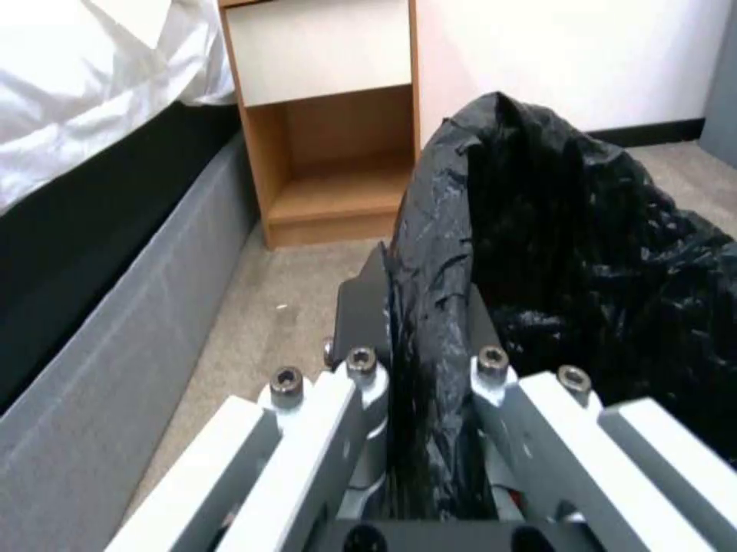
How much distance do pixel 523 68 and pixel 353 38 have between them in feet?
1.869

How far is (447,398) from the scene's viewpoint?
0.089m

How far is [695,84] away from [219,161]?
51.53 inches

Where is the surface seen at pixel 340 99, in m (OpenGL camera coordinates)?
(-0.083, 0.395, -1.116)

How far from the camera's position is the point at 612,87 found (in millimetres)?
1065

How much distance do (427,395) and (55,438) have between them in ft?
1.676

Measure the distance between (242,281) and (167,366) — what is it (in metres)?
0.288

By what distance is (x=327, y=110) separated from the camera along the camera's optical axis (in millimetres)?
1132

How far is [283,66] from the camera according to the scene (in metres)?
0.785

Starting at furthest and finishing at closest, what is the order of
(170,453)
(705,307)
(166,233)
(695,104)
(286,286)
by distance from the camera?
(695,104) → (286,286) → (166,233) → (170,453) → (705,307)

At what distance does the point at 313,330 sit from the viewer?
2.416 feet

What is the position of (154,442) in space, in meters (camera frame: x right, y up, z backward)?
(-0.332, -0.196, -0.576)

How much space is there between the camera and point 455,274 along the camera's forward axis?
10.9cm

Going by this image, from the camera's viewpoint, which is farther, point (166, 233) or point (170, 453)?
point (166, 233)

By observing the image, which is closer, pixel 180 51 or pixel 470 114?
pixel 470 114

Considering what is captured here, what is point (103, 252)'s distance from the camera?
21.20 inches

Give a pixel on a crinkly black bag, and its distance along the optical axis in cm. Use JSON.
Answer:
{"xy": [584, 254], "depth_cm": 21.1}

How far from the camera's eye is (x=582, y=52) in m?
1.033
